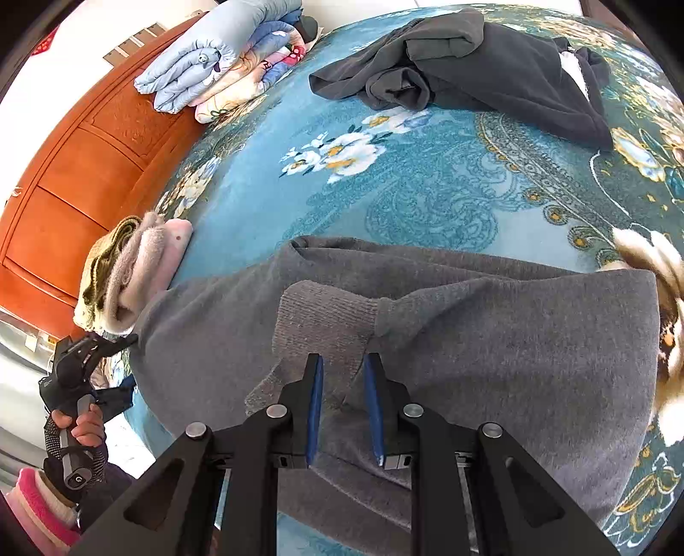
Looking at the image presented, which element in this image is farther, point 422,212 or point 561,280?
point 422,212

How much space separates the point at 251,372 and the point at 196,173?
0.68 metres

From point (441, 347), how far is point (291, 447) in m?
0.09

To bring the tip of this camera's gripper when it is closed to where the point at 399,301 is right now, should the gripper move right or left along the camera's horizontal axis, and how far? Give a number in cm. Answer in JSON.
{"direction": "right", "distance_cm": 2.9}

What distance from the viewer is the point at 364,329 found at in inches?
5.28

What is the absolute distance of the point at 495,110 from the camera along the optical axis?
201 millimetres

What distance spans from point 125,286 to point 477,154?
492 millimetres

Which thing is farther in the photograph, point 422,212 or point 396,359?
point 422,212

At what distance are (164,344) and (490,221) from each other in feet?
1.08

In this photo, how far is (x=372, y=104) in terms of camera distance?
298 mm

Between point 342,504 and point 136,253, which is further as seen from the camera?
point 136,253

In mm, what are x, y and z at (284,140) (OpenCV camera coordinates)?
(-99, -268, 396)

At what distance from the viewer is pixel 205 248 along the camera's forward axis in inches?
14.53

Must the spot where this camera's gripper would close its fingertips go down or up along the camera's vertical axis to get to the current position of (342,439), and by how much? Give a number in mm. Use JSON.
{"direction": "down", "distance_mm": 42}

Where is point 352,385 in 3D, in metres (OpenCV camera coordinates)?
(0.006, 0.049, 0.136)

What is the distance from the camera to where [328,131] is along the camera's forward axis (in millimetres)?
339

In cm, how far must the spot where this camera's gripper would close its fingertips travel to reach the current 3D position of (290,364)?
3.7

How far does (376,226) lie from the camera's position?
0.728 ft

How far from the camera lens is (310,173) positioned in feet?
1.01

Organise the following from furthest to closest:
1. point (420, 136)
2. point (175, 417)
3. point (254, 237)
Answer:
1. point (254, 237)
2. point (420, 136)
3. point (175, 417)

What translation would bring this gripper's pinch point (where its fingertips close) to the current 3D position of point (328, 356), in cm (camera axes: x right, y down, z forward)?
(-0.8, -0.2, 1.2)

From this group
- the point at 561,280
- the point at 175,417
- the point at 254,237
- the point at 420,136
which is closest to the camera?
the point at 561,280

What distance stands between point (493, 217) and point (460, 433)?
0.533ft

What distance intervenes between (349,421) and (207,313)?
0.17m

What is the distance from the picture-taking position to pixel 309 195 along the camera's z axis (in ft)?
0.95

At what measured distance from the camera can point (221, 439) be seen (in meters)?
0.07

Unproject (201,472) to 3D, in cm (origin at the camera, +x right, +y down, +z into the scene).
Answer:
(-3.7, 4.7, 5.0)
